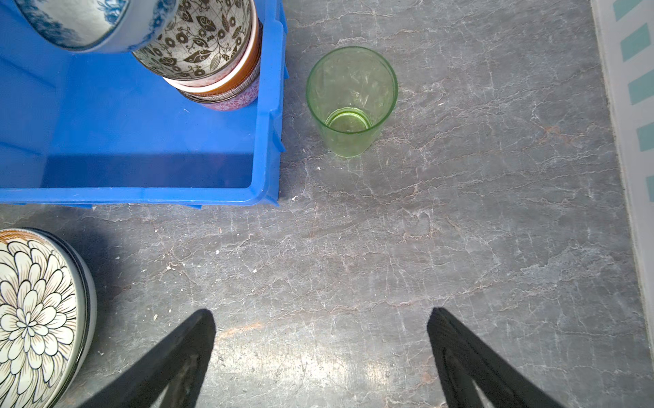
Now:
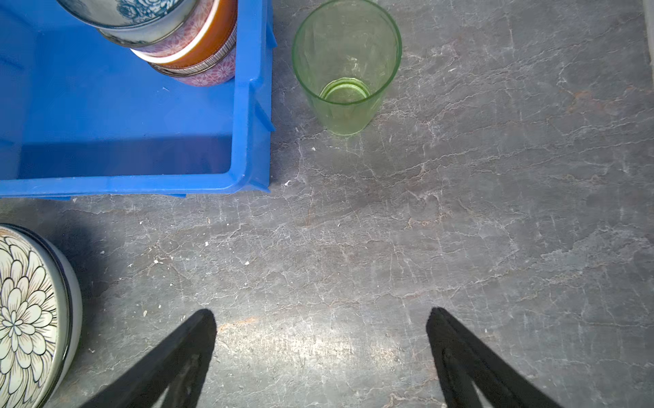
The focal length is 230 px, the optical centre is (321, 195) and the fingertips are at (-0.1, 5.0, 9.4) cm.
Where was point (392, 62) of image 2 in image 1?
[390, 98]
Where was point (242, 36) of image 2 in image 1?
[265, 75]
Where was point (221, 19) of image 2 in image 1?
[248, 60]
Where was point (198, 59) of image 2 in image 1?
[224, 89]
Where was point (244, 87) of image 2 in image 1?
[265, 116]
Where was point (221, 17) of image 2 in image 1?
[249, 59]
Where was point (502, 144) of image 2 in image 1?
[485, 170]
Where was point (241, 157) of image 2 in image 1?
[261, 174]
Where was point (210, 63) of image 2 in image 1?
[234, 93]
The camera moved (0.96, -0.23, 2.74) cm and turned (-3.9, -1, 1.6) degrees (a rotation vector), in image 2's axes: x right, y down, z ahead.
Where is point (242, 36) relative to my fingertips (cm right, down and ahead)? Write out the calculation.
In image 1: (265, 75)
Lens distortion: small, but non-square pixels can throw off triangulation
Depth: about 17.7 cm
Right of the camera: about -6.1 cm
Down from the camera: about -11.5 cm
From the fingertips = (right, down, depth) - fingertips = (-6.1, -11.5, 17.7) - (-0.1, 5.0, 9.4) = (-6.0, -16.5, 8.3) cm
Would the fingertips close on that exact spot? no
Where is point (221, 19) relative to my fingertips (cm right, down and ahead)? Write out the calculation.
In image 1: (248, 60)
Lens distortion: small
With the camera's turn undone = (248, 60) rotated by (3.9, 1, -1.6) degrees = (245, 41)
Shift in x = 245 - 221 = 24 px
Pixels from centre = 245 - 321 = -76 px
Depth = (focal length * move right - pixels from centre * move ahead) / shift = (230 * 0.96 - (-76) * 2.74) / 24 = (220.8 - (-208.24)) / 24 = 429.04 / 24 = 17.9 cm
Right of the camera: about -7.8 cm
Down from the camera: about -12.8 cm
From the fingertips = (right, down, depth) - fingertips = (-7.8, -12.8, 17.9) - (-0.1, 5.0, 9.4) = (-7.7, -17.8, 8.5) cm
Would the fingertips close on that exact spot? no
